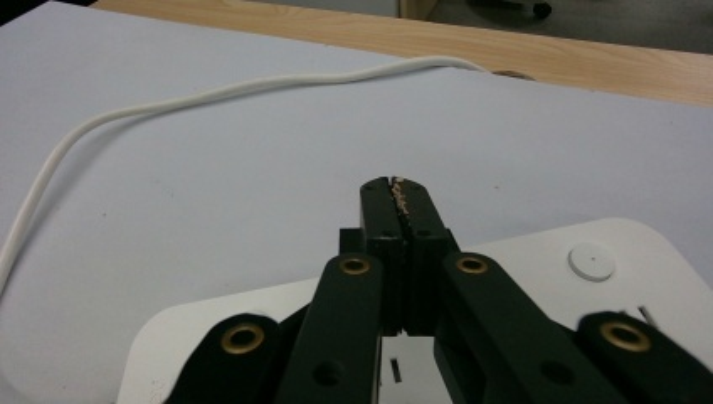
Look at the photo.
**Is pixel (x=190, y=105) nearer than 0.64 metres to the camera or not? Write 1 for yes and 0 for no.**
1

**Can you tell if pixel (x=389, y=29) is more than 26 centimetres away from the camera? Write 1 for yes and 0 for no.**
1

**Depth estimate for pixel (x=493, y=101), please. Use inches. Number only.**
9.6

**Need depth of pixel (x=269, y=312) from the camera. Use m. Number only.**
0.135

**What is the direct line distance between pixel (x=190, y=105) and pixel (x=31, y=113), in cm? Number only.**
15.0

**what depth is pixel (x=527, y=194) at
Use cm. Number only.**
19.5

